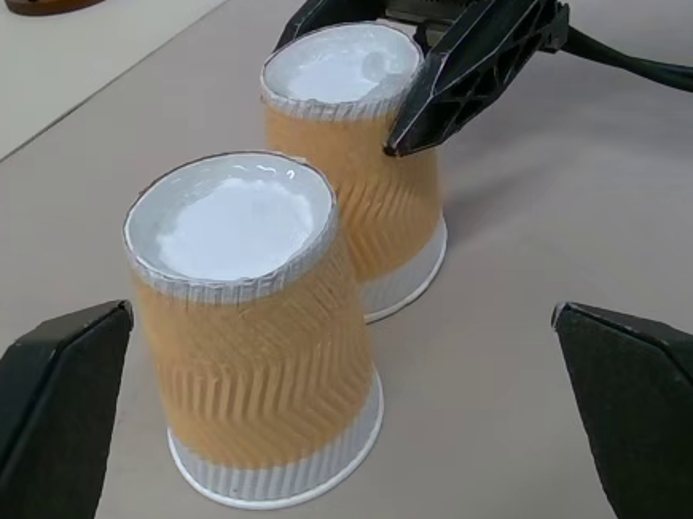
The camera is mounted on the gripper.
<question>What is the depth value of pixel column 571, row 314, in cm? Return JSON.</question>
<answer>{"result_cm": 10.2}</answer>
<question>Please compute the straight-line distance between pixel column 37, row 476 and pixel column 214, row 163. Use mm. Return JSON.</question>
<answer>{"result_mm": 108}</answer>
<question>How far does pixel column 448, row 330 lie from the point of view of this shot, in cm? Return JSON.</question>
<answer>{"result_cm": 22.6}</answer>
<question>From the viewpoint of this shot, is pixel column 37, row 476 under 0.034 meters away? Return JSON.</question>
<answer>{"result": false}</answer>
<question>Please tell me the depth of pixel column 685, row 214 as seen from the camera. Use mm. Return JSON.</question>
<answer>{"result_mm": 263}</answer>
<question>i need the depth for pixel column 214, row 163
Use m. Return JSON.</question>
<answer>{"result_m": 0.160}</answer>
